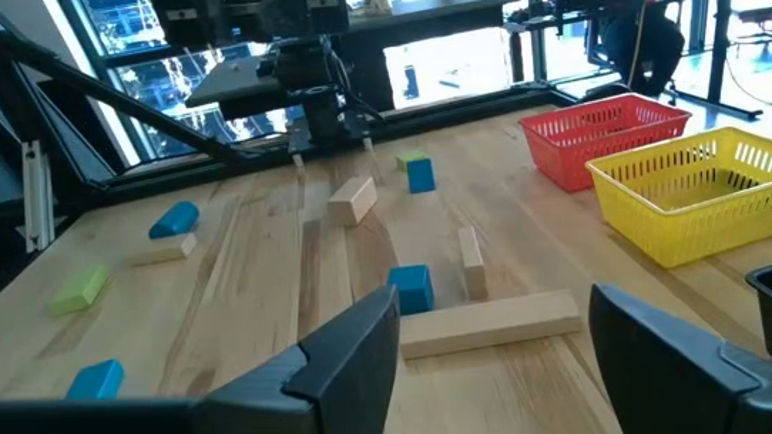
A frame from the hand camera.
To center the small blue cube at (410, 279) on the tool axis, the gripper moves 0.04 m to the left and 0.10 m down.
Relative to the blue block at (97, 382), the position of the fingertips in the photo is higher.
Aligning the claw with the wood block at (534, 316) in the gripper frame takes 0.04 m to the right and 0.11 m down.
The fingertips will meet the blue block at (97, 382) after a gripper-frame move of 0.25 m to the left, 0.15 m down and 0.16 m forward.
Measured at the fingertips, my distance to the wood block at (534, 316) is 0.21 m.
